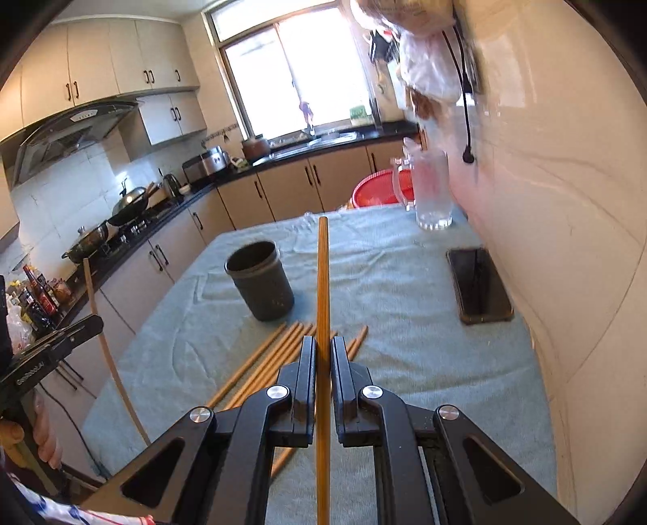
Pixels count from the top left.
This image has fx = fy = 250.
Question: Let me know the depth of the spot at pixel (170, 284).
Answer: 118.5 cm.

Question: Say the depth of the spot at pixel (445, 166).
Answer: 38.4 cm.

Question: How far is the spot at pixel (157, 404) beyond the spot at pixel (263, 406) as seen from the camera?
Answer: 20.8 cm.

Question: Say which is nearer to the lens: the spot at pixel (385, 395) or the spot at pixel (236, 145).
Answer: The spot at pixel (385, 395).

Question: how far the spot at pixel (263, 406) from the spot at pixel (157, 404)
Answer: 33.8 cm.

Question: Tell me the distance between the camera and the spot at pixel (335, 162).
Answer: 137.9 cm.

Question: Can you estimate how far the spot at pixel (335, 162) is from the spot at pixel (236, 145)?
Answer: 107.8 cm.

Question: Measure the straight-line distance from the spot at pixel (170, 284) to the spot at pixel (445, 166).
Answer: 133.8 cm.

